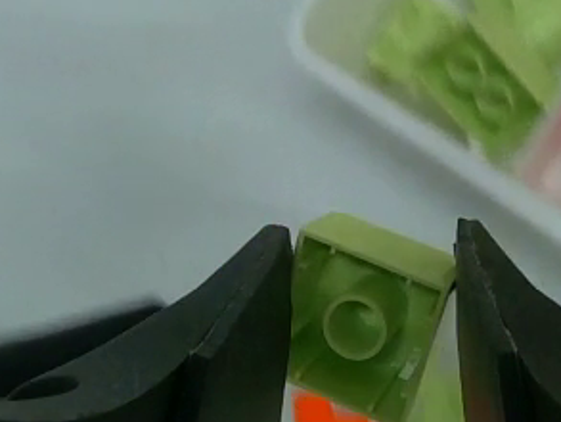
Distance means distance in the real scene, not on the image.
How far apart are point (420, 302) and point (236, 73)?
0.22 metres

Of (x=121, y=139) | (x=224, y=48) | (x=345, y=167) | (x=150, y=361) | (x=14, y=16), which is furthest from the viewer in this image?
(x=14, y=16)

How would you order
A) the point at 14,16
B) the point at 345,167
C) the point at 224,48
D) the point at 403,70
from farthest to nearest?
1. the point at 14,16
2. the point at 224,48
3. the point at 345,167
4. the point at 403,70

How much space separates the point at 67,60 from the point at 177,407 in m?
0.35

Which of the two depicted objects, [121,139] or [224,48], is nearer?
[224,48]

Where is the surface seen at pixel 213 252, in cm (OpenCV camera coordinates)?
(-2.8, 1.8, 34.5)

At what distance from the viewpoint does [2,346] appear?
25.9cm

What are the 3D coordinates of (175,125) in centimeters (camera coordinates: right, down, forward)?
(-4.8, -4.0, 36.2)

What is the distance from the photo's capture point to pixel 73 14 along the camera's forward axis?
1.318 ft

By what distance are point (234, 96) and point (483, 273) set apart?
0.817 feet

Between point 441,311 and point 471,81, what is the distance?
0.13m

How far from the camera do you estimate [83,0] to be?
0.40m

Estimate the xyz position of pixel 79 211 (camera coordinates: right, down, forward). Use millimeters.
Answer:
(-96, 0, 387)

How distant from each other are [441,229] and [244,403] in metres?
0.20

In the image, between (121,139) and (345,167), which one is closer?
(345,167)

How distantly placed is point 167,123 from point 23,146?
91 millimetres

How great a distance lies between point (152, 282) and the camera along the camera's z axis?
0.36m

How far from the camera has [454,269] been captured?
14.9 centimetres

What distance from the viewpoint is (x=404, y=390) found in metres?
0.15

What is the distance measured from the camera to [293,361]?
0.505 feet

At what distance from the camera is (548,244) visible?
26.9cm

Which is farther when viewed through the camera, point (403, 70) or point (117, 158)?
point (117, 158)

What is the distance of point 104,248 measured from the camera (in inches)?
14.86
